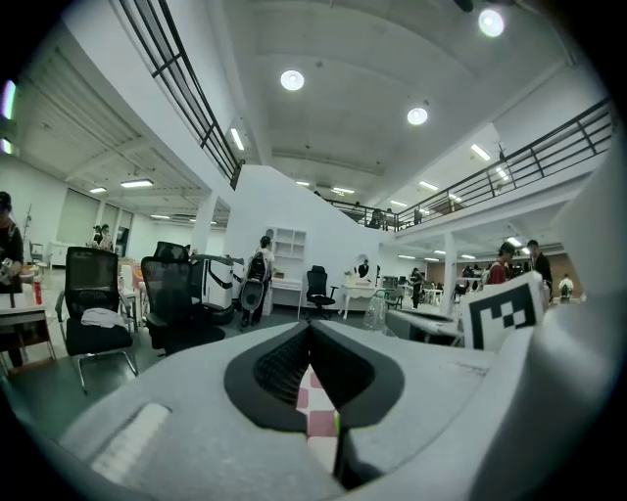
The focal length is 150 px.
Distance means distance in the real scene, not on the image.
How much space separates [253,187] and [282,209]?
3.314 feet

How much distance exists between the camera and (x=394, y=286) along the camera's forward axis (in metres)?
6.006

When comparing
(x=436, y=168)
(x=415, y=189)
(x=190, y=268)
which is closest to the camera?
(x=190, y=268)

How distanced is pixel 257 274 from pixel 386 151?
629.5cm

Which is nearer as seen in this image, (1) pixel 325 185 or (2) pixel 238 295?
(2) pixel 238 295

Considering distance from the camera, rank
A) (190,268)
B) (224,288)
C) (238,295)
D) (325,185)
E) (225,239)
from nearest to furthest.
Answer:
(190,268) < (224,288) < (238,295) < (225,239) < (325,185)

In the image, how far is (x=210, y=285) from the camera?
1994 mm

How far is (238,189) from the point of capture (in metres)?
3.514

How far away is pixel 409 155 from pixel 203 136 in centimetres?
628.3

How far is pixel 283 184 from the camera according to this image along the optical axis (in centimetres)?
361.8

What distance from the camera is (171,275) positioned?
40.44 inches

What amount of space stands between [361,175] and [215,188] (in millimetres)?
6479

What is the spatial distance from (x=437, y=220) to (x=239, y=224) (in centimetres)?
530.2

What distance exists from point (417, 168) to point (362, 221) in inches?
114.52

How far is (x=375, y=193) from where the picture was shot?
714.0 centimetres

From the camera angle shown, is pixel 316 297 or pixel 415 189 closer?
pixel 316 297

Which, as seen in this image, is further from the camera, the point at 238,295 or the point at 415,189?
the point at 415,189

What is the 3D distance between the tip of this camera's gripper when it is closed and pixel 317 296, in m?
3.187

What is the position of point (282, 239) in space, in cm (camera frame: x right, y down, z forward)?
(-59.0, -20.0, 337.3)

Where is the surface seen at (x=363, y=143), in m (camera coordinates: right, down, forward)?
(2.102, -3.963, 4.736)

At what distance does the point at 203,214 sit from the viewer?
98.78 inches

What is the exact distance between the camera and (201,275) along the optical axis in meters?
1.957

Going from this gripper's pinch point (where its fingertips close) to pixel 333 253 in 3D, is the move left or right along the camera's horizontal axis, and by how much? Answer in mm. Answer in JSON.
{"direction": "right", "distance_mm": 607}

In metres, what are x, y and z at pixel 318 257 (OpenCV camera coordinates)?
(0.251, 0.237, 3.508)

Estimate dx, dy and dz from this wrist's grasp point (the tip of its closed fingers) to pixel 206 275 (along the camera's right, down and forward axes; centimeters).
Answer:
(-155.9, 36.8, 187.5)

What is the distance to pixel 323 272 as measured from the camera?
3.427m

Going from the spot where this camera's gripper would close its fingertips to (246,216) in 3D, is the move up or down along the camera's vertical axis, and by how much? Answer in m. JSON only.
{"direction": "up", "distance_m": 0.815}
